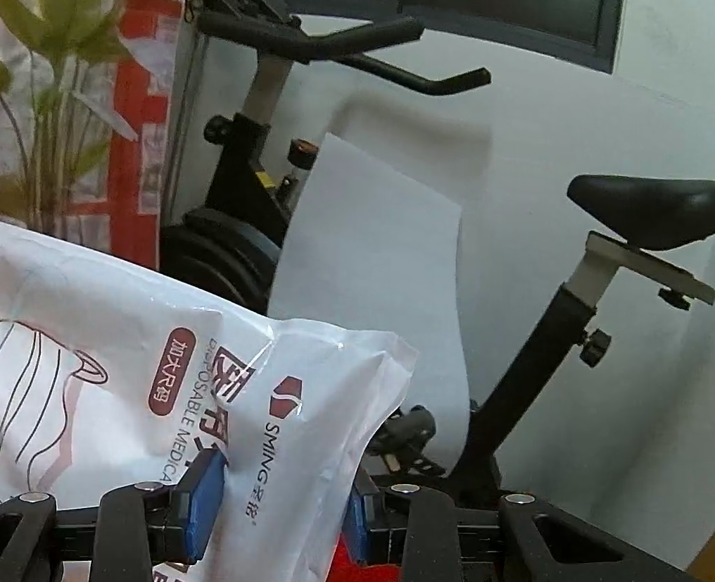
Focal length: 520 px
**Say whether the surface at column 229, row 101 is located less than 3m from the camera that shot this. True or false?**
True

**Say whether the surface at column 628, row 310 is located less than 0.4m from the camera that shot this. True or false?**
False

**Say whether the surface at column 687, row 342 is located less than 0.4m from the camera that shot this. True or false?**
False

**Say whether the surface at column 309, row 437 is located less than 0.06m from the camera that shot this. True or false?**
False

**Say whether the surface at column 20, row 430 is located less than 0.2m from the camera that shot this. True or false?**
True

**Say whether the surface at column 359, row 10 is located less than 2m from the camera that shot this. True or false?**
True

